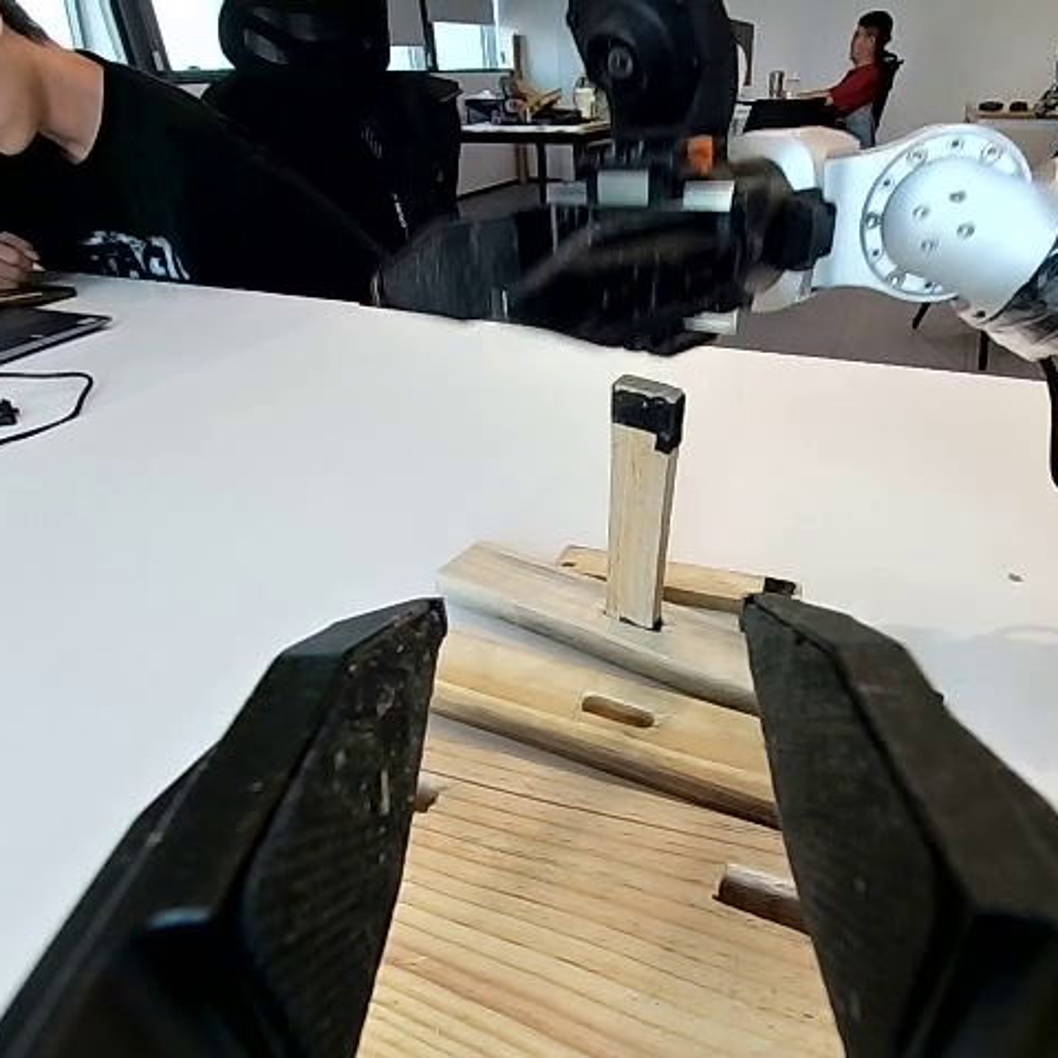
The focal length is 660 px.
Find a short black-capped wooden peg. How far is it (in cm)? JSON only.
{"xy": [642, 508], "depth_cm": 27.8}
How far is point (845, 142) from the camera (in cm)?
27.0
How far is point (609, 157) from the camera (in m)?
0.220
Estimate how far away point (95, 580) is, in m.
0.377
